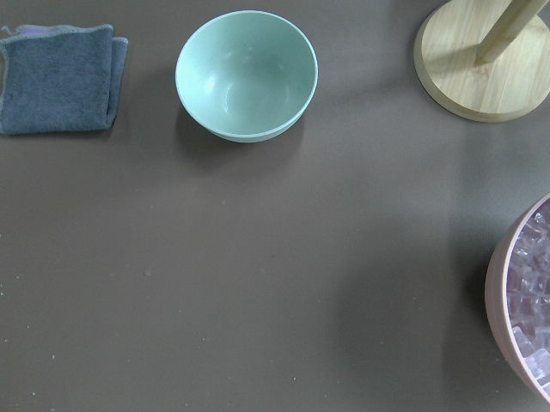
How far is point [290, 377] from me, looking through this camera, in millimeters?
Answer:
I'd estimate 364 mm.
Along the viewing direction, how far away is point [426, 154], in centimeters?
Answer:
It's about 41.0 cm away.
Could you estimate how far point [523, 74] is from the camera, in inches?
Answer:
It's about 16.3 in away.
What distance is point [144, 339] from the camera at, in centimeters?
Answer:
Roughly 37.6 cm.
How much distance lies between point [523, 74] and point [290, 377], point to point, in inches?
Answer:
Looks like 15.3 in.
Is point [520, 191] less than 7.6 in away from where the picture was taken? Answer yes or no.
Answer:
no
